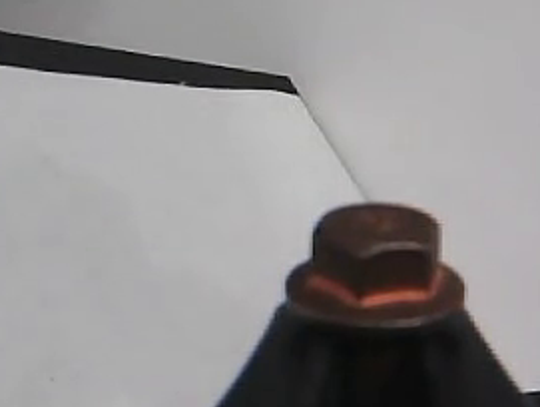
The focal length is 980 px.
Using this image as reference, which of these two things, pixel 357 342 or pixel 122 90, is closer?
pixel 357 342

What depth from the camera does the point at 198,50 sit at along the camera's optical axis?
0.970 m

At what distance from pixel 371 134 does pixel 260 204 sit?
152mm

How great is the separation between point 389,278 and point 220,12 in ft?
2.828

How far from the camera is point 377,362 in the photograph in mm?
106

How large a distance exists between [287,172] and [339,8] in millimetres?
160

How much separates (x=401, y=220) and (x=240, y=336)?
0.549 metres

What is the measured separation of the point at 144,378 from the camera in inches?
22.69

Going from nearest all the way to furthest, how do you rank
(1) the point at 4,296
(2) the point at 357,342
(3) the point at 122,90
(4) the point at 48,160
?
(2) the point at 357,342 → (1) the point at 4,296 → (4) the point at 48,160 → (3) the point at 122,90

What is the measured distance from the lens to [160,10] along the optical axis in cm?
98.9

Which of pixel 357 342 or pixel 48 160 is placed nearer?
pixel 357 342

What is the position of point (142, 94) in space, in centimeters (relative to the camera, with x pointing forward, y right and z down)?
(74.9, -9.6, -8.2)

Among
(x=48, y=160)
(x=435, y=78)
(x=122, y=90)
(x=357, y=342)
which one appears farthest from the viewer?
(x=435, y=78)

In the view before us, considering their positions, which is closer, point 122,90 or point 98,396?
point 98,396

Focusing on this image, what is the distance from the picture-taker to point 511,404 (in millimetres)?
91

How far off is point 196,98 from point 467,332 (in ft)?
2.295

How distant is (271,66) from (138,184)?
28.2 cm

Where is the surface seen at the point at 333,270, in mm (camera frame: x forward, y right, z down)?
(110, 7, 7)

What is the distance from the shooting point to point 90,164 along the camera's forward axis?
2.159ft

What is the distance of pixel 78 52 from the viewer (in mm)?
730

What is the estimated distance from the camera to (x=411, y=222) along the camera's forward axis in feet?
0.364

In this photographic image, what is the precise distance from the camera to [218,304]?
2.157ft

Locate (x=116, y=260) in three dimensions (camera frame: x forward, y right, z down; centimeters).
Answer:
(61.8, -9.3, 3.4)
